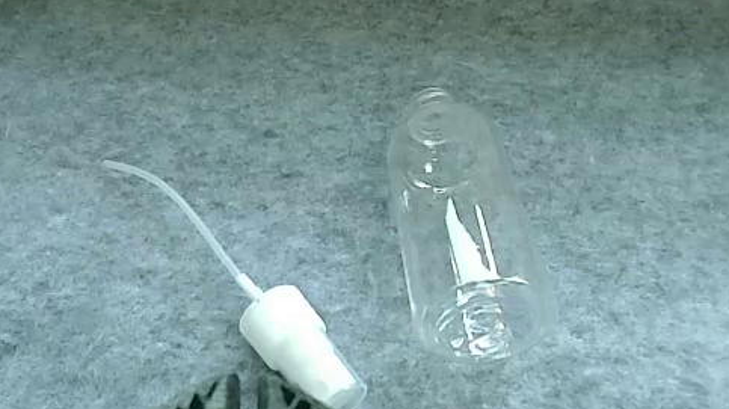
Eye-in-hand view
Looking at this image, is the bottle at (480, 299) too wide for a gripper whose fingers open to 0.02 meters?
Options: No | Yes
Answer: Yes
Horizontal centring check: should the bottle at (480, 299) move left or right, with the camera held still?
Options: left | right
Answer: left
